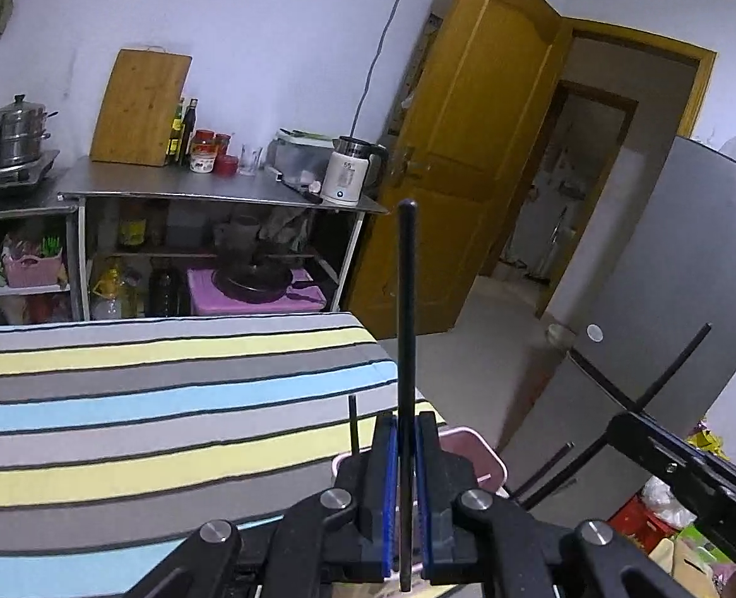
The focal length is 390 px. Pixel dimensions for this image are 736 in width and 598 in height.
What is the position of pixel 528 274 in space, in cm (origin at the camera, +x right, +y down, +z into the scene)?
(165.6, -27.1, 379.7)

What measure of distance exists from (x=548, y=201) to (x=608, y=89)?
1425 mm

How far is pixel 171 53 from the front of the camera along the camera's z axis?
1.133 m

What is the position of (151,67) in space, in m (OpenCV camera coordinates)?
(-0.836, -0.873, 1.098)

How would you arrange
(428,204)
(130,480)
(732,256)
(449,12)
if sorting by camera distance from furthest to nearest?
(428,204) > (449,12) > (732,256) > (130,480)

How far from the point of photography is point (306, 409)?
1.639 feet

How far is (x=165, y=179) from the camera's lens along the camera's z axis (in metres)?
1.149

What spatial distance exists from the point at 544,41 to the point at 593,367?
1.587m

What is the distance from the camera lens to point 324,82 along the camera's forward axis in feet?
4.983

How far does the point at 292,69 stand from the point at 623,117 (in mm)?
2764

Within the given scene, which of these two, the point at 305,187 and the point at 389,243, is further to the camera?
the point at 389,243

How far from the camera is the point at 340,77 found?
1.542 meters

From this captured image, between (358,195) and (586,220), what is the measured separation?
2.197 metres

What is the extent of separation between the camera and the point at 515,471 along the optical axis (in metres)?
1.294

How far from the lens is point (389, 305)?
76.20 inches

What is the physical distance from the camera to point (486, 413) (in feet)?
5.646

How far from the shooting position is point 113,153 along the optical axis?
117.5 centimetres

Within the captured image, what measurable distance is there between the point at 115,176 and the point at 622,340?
66.90 inches

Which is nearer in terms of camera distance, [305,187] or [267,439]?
[267,439]

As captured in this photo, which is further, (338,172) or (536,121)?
(536,121)

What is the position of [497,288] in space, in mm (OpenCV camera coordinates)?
(1151, -97, 3342)

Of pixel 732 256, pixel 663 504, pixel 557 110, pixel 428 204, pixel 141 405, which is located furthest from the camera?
pixel 557 110

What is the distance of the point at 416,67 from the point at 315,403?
69.51 inches
